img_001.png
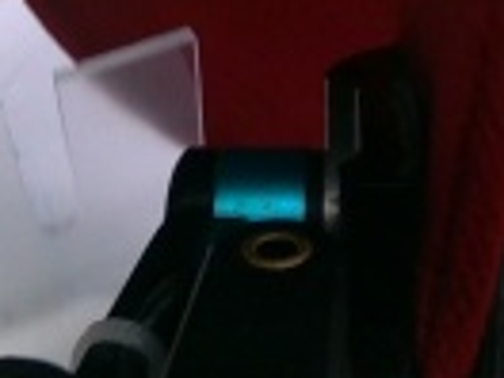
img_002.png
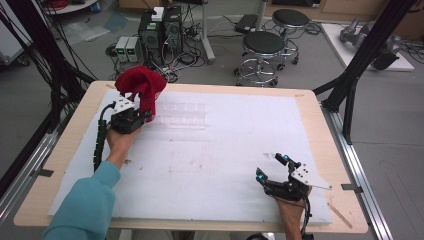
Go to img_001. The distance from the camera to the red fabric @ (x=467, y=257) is 0.079m.
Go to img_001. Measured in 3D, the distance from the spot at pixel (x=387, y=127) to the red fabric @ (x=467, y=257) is 0.017m.
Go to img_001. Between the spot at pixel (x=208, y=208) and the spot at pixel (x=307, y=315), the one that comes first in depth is the spot at pixel (x=307, y=315).
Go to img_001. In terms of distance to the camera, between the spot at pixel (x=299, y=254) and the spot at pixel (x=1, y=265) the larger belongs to the spot at pixel (x=1, y=265).
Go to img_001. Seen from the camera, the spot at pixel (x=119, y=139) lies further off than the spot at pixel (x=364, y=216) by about 0.090m.
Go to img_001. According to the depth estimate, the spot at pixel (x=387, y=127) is 0.087m from the camera.
